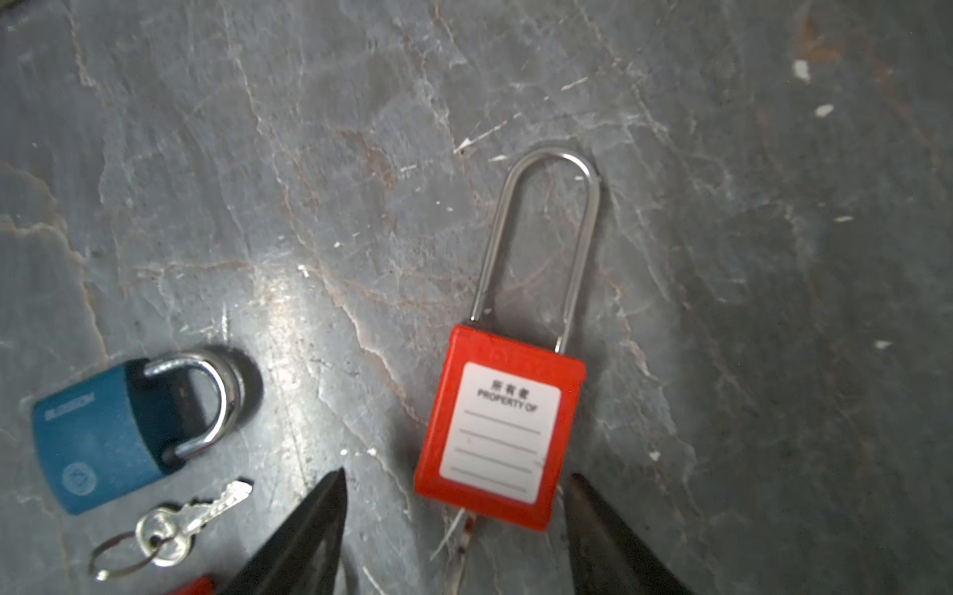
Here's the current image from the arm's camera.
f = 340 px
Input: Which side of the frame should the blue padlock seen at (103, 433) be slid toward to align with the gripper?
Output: right
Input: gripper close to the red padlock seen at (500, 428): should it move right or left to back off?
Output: left
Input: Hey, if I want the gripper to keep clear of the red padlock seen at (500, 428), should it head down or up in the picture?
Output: down
